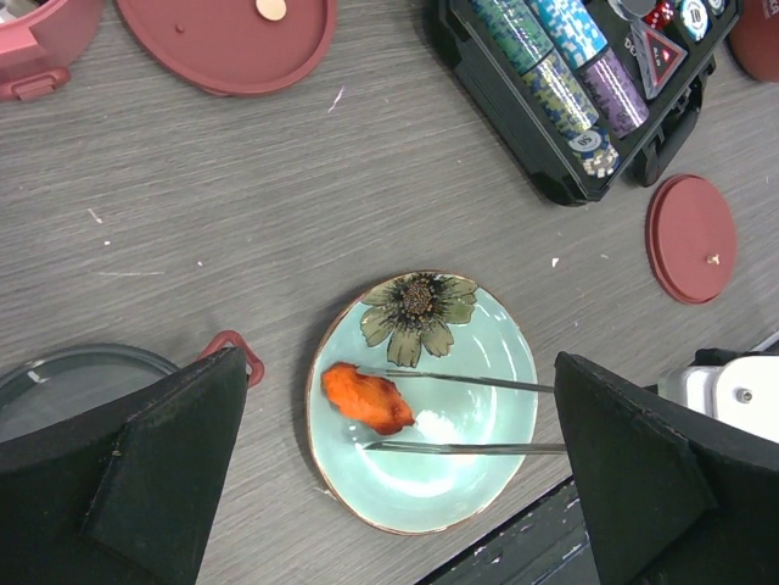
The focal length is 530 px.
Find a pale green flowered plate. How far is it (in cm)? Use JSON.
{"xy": [413, 492], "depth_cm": 40.3}
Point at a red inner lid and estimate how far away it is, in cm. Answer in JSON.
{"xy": [237, 54], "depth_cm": 36.1}
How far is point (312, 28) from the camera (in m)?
0.38
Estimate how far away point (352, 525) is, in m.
0.39
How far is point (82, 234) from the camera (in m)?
0.32
